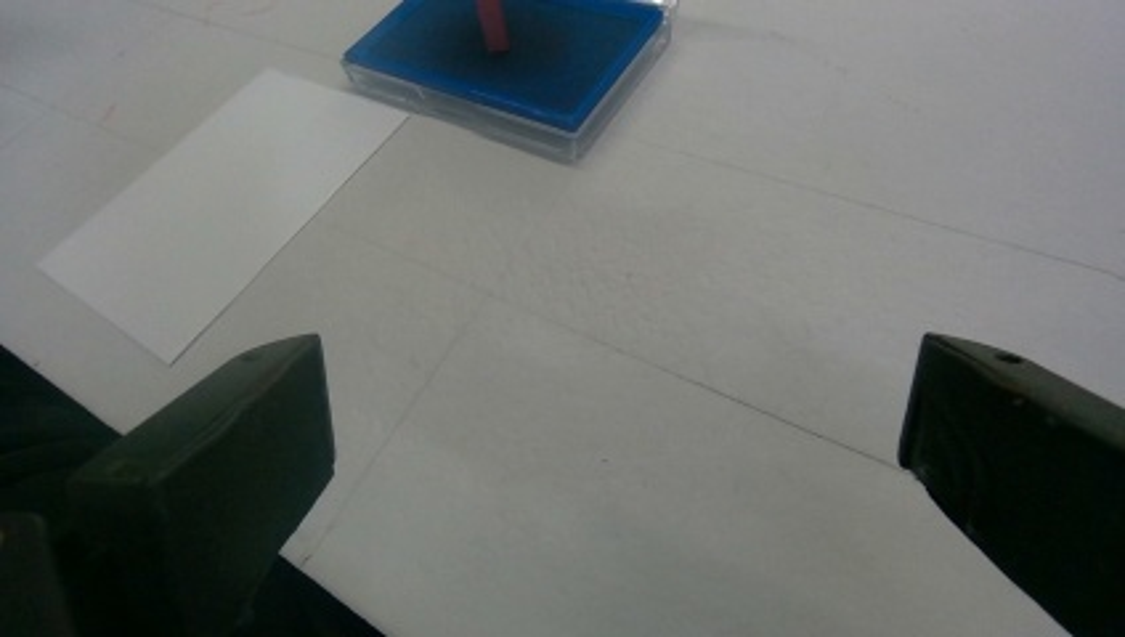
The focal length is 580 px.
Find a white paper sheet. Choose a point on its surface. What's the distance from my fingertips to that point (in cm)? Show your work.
Where the fingertips would meet: pixel (607, 351), depth ≈ 11.2 cm
White paper sheet: pixel (165, 256), depth ≈ 25.2 cm
Ahead = object depth - fingertip depth = 25.2 - 11.2 = 14.0 cm
Right of the fingertips ≈ -18.3 cm
Down from the fingertips ≈ -3.4 cm
Total distance = √(ahead² + right² + down²) = √(14.0² + (-18.3)² + (-3.4)²) = 23.3 cm
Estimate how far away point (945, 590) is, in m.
0.149
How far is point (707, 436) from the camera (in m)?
0.177
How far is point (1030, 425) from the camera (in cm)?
6.9
